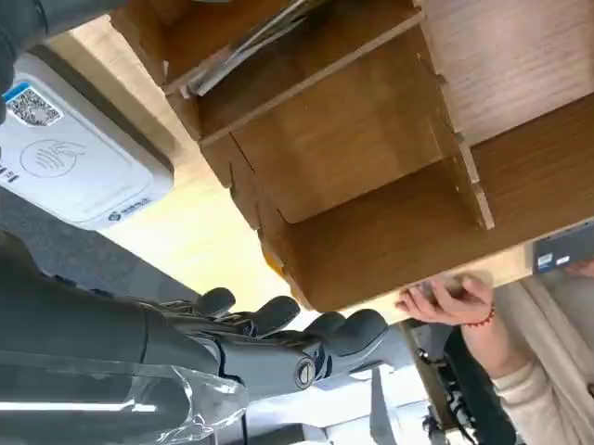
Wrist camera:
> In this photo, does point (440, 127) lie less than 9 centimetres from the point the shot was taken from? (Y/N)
N
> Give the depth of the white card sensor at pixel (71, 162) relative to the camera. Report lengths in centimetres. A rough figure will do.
23 centimetres
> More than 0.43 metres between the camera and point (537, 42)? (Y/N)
N
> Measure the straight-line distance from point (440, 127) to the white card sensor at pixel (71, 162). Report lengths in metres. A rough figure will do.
0.21 metres
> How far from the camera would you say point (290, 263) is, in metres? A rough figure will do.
0.22 metres
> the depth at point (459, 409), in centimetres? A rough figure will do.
173 centimetres
